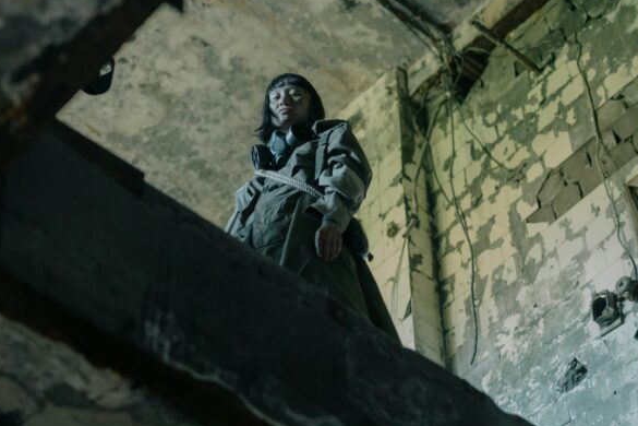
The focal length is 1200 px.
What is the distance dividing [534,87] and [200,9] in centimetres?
262

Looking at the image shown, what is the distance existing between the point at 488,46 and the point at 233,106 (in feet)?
6.86

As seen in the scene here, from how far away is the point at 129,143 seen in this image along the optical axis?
936 cm

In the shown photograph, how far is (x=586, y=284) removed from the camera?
5.94 m

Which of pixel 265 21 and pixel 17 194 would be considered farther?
pixel 265 21

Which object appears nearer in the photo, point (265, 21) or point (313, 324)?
point (313, 324)

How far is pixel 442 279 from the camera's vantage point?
7.12 metres

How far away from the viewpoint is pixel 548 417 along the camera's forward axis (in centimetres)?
568

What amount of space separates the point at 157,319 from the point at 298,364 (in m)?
0.42

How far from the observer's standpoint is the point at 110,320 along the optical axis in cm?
264

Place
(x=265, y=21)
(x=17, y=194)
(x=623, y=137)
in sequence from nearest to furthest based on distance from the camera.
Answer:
(x=17, y=194) → (x=623, y=137) → (x=265, y=21)

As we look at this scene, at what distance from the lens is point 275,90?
5.13 metres

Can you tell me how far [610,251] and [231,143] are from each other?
4.09m

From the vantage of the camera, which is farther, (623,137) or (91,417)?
(623,137)

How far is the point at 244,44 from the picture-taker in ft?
28.9

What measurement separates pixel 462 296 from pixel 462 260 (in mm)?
285

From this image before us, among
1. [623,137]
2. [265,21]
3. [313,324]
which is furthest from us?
[265,21]

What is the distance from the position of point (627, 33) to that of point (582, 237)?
1.40 metres

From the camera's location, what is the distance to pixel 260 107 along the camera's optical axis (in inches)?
359

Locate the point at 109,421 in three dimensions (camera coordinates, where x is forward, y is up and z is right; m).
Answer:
(2.80, -0.48, -0.49)

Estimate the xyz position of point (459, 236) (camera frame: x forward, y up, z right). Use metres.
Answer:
(7.22, -0.14, 0.85)

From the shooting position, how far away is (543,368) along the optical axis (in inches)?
232

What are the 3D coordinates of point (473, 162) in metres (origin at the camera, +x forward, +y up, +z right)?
(7.51, 0.32, 0.97)
